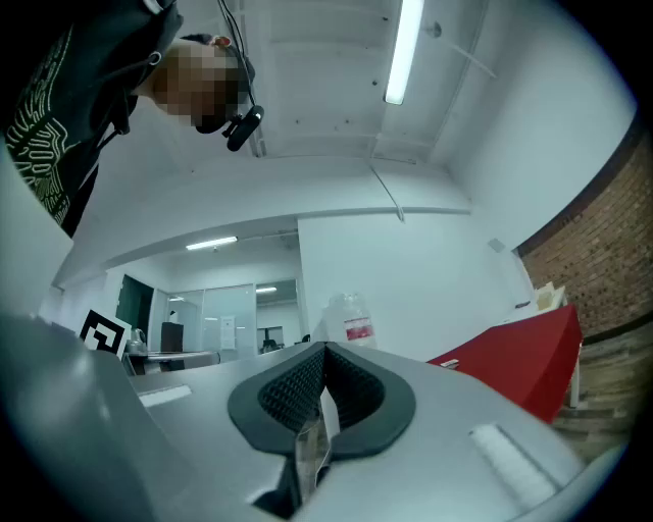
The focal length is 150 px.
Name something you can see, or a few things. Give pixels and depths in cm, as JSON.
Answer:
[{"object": "bottle", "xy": [350, 317], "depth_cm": 74.4}]

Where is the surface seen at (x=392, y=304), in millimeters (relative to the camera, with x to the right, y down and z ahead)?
(473, 299, 1048)

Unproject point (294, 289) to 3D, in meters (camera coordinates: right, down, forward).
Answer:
(-0.689, 0.555, 3.219)

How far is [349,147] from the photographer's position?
182.6cm

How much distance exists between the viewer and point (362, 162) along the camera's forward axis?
5.785ft

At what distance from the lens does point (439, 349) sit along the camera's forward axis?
0.899m

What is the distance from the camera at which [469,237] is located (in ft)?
4.545

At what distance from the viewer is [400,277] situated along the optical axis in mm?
1141

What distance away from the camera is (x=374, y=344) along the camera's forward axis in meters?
0.713

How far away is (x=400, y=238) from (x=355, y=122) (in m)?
1.603

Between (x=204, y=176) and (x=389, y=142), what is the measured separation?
2562 millimetres

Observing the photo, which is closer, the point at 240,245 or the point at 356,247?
the point at 356,247

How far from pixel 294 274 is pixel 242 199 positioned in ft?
6.344

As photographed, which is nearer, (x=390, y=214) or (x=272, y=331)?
(x=390, y=214)

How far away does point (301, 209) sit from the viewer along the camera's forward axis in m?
1.348

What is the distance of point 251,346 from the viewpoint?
8.247ft

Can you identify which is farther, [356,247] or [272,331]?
[272,331]

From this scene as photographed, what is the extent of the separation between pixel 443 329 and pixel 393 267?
2.070ft
